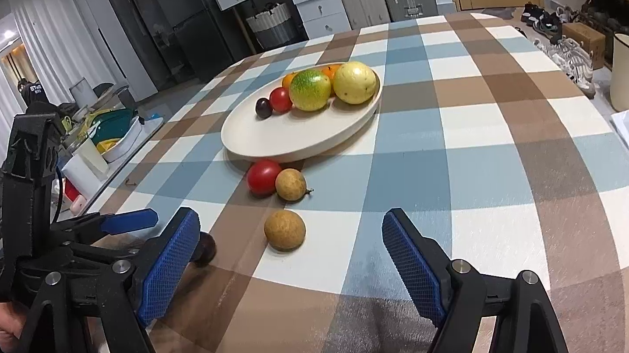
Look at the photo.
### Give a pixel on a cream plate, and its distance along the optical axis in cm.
(252, 141), 29.4 cm

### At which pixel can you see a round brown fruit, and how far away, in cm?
(284, 229), 15.5 cm

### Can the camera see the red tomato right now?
Yes.

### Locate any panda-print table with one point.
The camera can't see the panda-print table from here.

